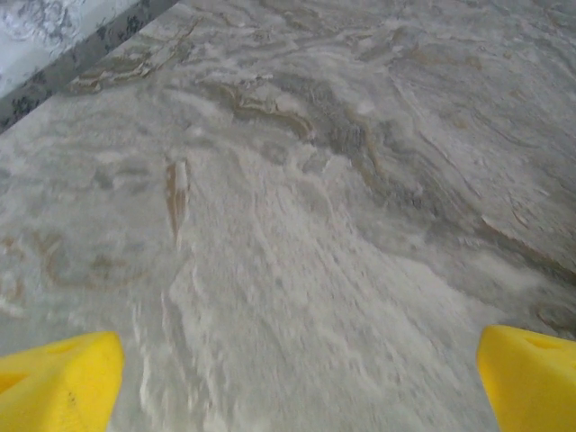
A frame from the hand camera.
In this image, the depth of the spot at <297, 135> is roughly 9 inches.
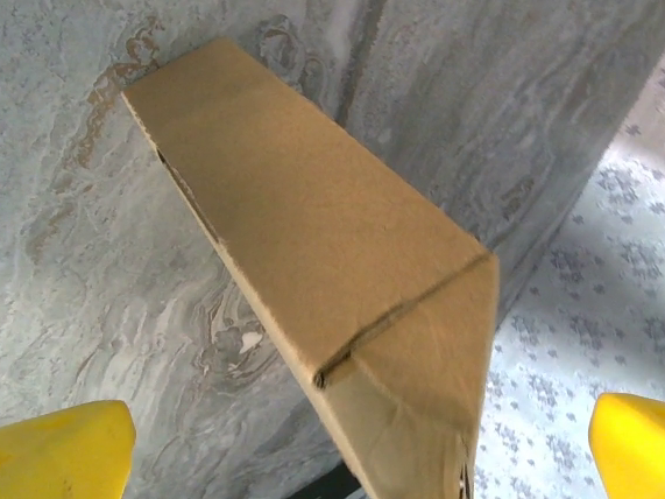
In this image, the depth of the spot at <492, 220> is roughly 18 inches.
